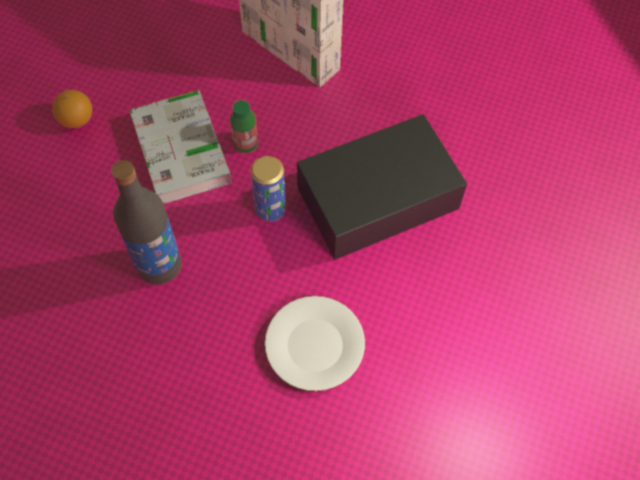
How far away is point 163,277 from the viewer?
1.354m

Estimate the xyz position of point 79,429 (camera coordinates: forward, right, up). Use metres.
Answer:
(1.262, -0.369, -0.291)

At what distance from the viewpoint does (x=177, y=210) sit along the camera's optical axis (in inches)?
56.66

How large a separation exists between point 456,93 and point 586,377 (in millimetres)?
582

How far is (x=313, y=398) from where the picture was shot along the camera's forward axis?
4.223 ft

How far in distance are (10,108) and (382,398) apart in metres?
0.873

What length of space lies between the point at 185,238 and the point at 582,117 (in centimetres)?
76.7

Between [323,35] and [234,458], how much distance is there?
2.396ft

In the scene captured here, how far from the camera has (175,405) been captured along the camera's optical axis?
4.200 ft

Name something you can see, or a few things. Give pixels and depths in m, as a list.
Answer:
- can (268, 188): 1.326 m
- bottle (243, 127): 1.425 m

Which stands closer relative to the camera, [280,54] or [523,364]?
[523,364]

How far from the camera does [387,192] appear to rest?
53.46 inches

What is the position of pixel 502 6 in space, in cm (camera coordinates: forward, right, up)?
(166.1, 36.9, 47.2)

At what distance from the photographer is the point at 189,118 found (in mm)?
1490

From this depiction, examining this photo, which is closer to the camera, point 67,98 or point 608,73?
point 67,98

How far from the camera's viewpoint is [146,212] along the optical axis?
3.915 ft

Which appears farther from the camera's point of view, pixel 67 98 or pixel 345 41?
pixel 345 41

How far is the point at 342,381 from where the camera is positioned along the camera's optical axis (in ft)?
4.206
